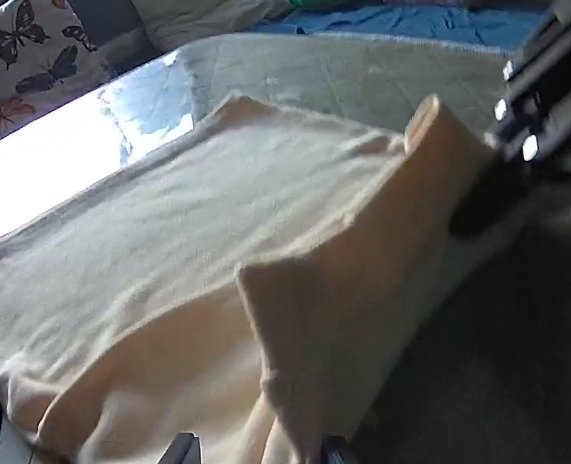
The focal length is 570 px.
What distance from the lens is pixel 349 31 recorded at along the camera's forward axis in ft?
5.914

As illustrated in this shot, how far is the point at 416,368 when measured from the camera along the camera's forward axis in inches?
8.29

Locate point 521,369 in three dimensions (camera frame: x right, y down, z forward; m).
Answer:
(0.091, 0.050, 0.200)

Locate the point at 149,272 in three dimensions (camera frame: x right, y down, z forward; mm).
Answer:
(-71, 20, 289)

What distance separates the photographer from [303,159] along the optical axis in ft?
1.208

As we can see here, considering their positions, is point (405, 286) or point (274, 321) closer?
point (274, 321)

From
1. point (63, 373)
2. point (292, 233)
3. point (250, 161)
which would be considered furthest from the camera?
point (250, 161)

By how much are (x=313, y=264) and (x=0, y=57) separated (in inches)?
73.85

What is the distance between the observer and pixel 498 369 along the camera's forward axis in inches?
7.94

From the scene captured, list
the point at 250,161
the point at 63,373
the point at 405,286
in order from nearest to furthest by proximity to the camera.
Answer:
1. the point at 405,286
2. the point at 63,373
3. the point at 250,161

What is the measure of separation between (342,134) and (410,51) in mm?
227

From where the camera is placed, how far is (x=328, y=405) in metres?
0.163

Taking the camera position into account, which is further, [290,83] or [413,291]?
[290,83]

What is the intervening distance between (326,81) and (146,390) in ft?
1.256

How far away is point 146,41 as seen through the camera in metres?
2.116

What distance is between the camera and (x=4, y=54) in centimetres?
167.5

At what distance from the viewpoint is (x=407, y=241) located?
0.616 feet

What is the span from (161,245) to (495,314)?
0.595 feet

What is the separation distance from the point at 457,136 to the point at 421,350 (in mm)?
85

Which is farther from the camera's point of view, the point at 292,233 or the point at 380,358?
the point at 292,233

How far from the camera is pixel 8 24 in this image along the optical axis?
1.680m

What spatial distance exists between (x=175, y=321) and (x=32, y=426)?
0.075m

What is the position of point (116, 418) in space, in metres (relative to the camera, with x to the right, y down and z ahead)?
(-0.061, 0.066, 0.191)
